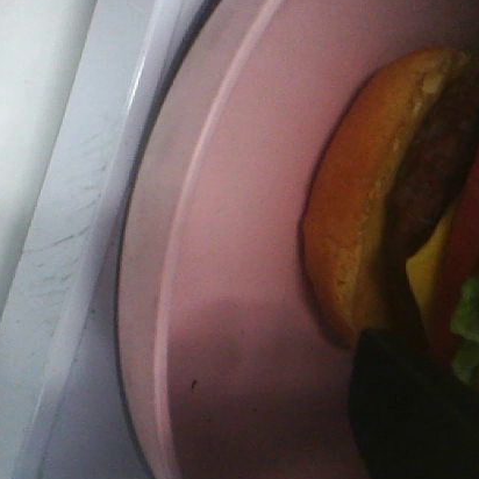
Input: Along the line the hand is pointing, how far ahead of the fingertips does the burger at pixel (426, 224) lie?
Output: about 59 millimetres
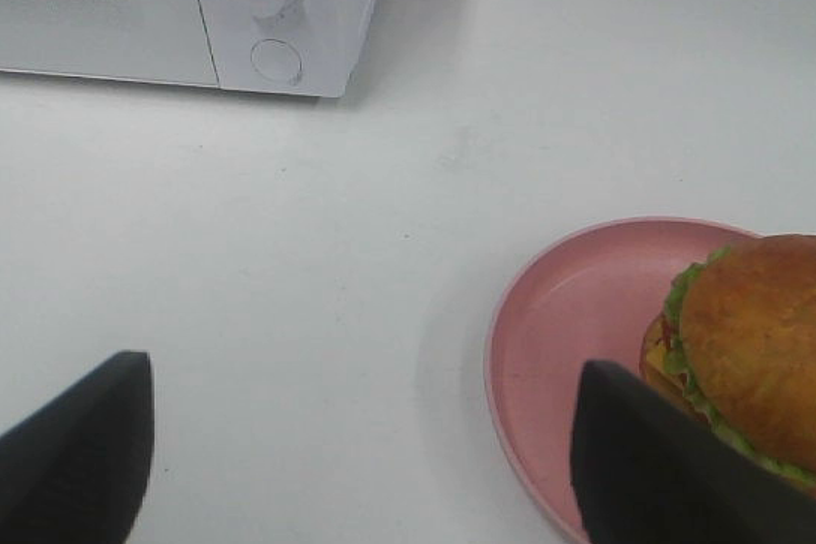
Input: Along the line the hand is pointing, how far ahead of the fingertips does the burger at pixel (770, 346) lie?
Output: about 146 millimetres
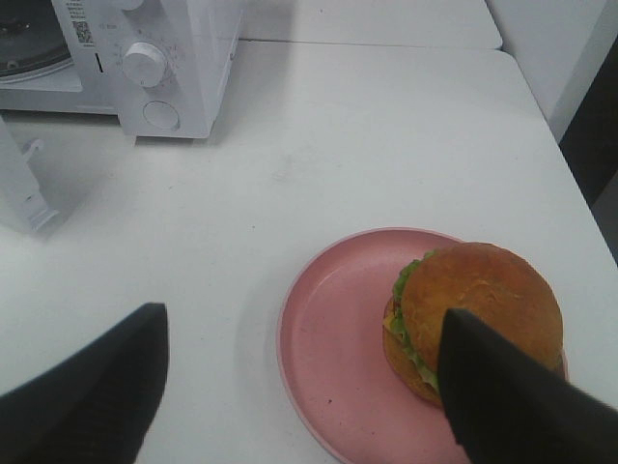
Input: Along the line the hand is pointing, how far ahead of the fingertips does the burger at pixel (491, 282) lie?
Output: about 165 millimetres
